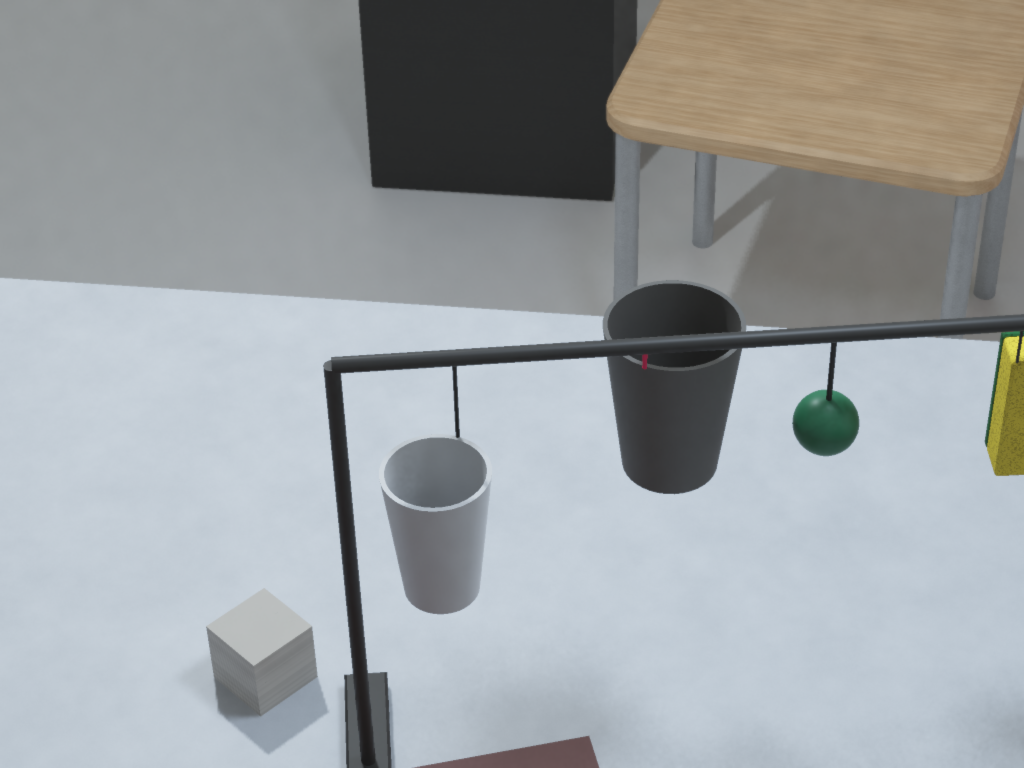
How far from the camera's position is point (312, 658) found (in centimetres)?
160.9

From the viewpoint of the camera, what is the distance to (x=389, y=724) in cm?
157.4

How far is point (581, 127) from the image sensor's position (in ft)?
10.217

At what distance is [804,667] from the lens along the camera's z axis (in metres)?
1.622

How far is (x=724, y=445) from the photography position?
5.899 feet

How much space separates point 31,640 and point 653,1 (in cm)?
215.5

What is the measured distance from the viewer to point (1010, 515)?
1733 mm

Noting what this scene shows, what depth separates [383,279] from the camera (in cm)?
307.0

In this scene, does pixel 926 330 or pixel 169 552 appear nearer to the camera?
pixel 926 330

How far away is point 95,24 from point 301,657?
2.162 meters

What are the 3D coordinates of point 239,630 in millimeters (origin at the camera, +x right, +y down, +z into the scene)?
(-187, 169, 1588)

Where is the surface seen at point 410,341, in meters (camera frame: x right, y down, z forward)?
(-0.083, -0.035, 1.902)

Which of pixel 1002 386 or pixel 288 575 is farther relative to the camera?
pixel 288 575

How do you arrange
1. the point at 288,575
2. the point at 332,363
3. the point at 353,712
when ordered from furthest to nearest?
the point at 288,575
the point at 353,712
the point at 332,363

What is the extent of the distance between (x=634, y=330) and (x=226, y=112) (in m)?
2.063

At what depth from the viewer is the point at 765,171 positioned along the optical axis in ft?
10.625

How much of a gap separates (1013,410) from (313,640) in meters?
0.515
